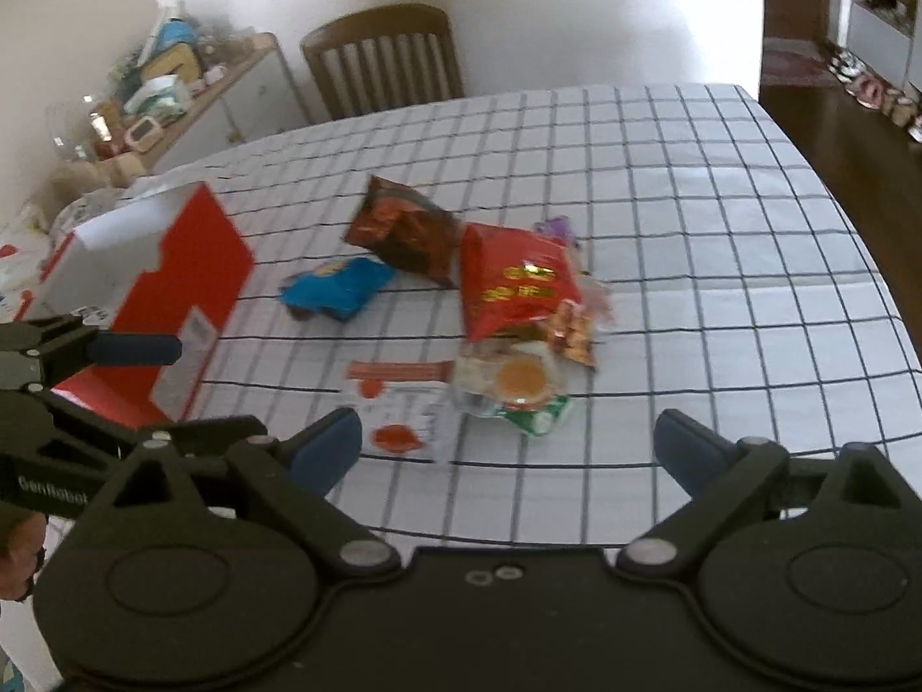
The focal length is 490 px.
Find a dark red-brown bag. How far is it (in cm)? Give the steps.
Location: (404, 228)
Endpoints: (396, 268), (427, 198)
Apparent size = √((427 − 396)² + (268 − 198)²) = 77 px
True size ≈ 5.7 cm
Distance = focal length × true size / apparent size = 490 × 5.7 / 77 = 36.3 cm
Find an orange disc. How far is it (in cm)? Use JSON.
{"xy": [516, 385], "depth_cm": 26.3}
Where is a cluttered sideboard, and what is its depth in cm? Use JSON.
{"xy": [162, 97], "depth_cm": 75.6}
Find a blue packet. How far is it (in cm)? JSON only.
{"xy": [339, 289], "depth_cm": 32.3}
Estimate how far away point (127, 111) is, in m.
0.74
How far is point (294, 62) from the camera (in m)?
1.11
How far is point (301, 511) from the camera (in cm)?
6.3
